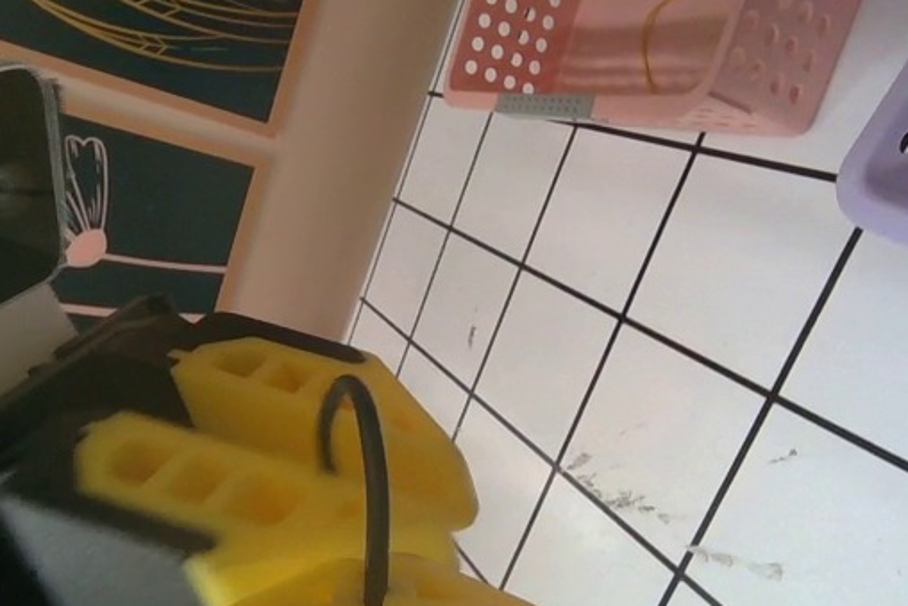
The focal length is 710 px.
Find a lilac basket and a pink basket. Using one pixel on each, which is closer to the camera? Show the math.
Lilac basket: at (885, 174), depth ≈ 23.1 cm
Pink basket: at (674, 13), depth ≈ 40.2 cm
Depths: 23.1 < 40.2
Closer to the camera: lilac basket
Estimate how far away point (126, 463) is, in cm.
11.7
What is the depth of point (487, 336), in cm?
51.3
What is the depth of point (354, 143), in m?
0.716
